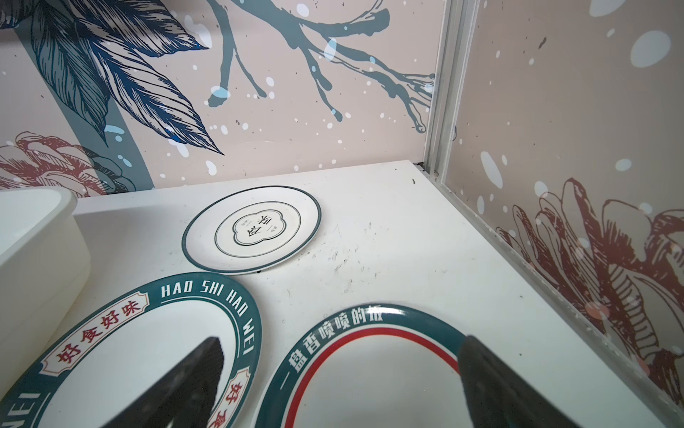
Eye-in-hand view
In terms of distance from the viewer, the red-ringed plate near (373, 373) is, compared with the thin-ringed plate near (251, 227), closer.
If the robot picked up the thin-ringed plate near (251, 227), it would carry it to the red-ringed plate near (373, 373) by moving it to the right in the frame.
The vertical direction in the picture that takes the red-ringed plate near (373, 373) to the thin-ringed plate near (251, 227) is up.
